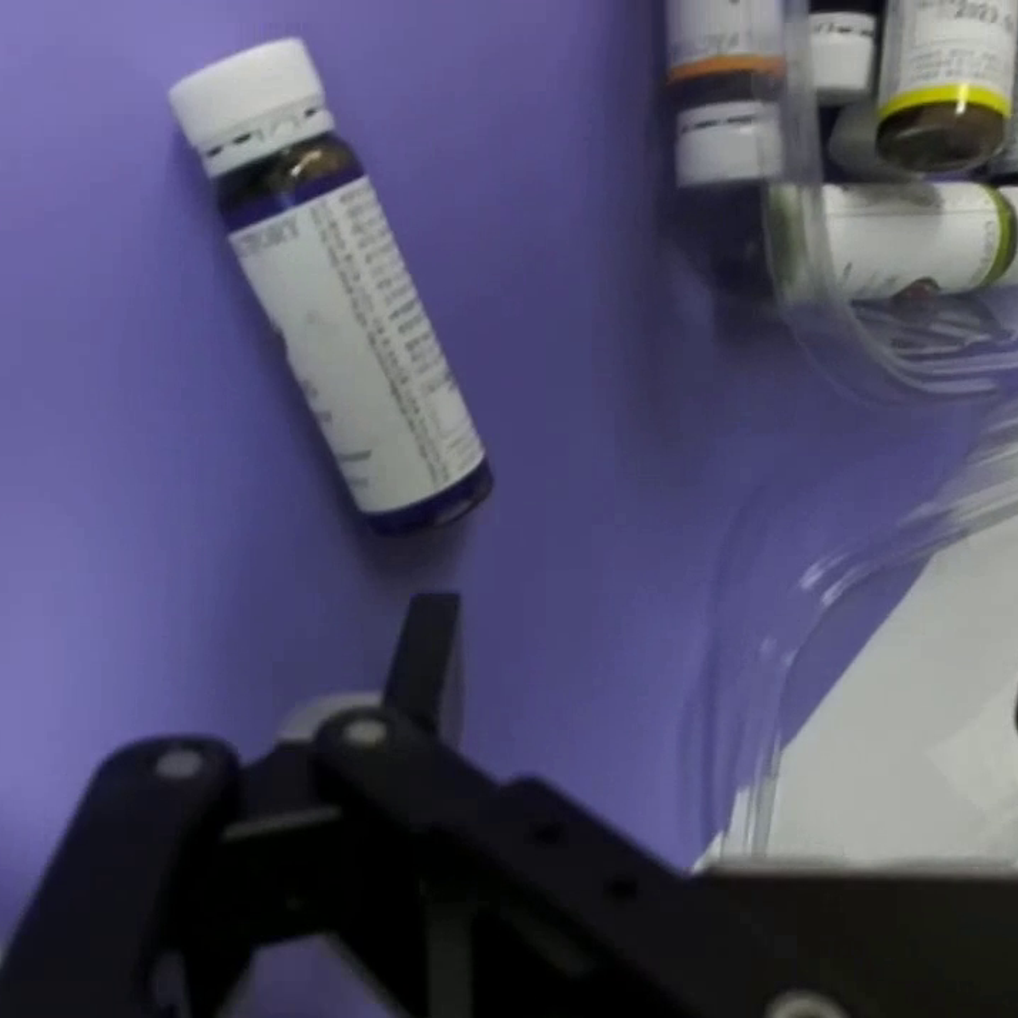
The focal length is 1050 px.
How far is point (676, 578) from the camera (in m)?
0.23
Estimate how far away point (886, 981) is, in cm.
8.4
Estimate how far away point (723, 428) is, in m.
0.23
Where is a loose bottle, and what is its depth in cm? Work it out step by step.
Location: (362, 348)
Edge pixels: (229, 57), (441, 523)
Size in the image = √((441 - 229)² + (523 - 57)²) = 512 px
Physical size ≈ 7.7 cm
Depth = focal length × physical size / size in the image = 1050 × 7.7 / 512 = 15.8 cm
